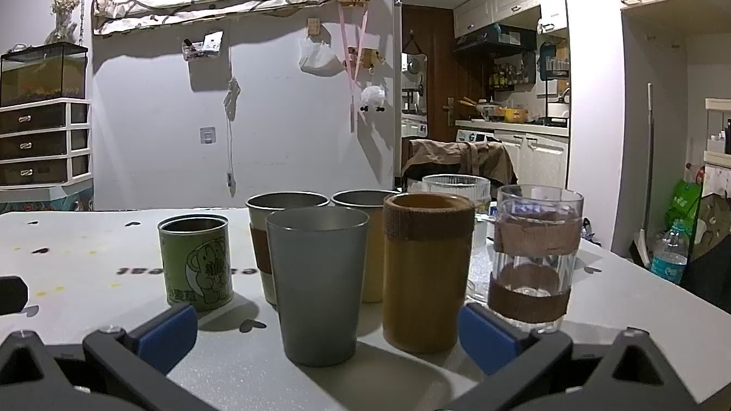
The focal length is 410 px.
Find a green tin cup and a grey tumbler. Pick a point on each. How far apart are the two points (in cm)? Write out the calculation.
Green tin cup: at (193, 242), depth ≈ 35.5 cm
Grey tumbler: at (317, 244), depth ≈ 25.7 cm
Gap in the image plane ≈ 11.8 cm
Depth gap = 35.5 - 25.7 = 9.8 cm
Distance = sqrt(gap in the image plane^2 + depth gap^2) = sqrt(11.8^2 + 9.8^2) = 15.3 cm
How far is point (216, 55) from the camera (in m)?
1.27
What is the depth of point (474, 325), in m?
0.11
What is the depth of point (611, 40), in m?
1.37
